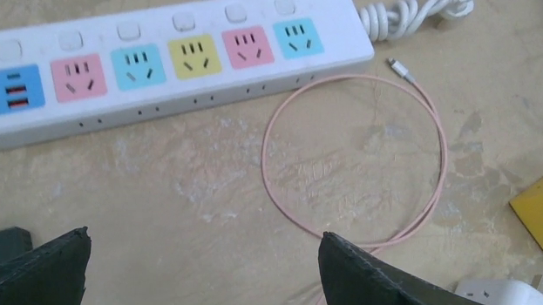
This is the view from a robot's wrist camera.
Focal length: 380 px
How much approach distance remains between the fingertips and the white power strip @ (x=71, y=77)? 15 centimeters
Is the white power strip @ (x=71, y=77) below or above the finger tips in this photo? above
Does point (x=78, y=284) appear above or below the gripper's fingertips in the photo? below
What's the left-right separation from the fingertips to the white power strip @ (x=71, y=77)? left: 10 centimeters
